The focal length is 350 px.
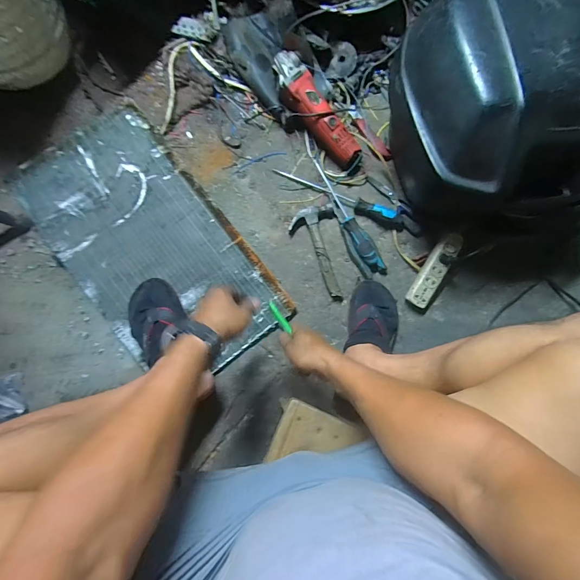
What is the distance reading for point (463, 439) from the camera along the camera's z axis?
32.0cm

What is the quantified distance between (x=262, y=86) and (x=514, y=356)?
2.476 feet

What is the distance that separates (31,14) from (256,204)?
1.788 ft

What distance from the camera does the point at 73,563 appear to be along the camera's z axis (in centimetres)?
23.0

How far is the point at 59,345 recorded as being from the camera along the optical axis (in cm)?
72.4

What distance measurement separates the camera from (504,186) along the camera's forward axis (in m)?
0.585

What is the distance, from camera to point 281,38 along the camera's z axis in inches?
31.52

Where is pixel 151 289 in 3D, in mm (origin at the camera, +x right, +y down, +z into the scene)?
(-273, -2, 683)

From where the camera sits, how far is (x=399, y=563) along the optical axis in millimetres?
263

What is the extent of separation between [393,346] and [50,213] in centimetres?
78.9

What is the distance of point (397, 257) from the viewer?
792mm

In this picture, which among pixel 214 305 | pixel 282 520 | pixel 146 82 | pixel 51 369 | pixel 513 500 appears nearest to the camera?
pixel 513 500

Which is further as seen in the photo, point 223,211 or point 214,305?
point 223,211

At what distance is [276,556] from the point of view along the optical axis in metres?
0.296

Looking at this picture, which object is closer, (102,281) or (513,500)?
(513,500)

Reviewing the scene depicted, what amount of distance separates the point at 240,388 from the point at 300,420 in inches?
8.00

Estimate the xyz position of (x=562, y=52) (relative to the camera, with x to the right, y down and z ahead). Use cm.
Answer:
(40.7, -35.5, 51.9)

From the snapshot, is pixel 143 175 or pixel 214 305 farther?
pixel 143 175

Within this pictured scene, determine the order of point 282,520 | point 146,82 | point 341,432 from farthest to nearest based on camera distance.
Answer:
point 146,82 > point 341,432 > point 282,520

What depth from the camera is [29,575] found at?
8.59 inches

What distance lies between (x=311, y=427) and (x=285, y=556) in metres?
0.274

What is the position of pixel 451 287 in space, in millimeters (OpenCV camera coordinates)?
(375, -6, 803)

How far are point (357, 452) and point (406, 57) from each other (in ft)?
2.237
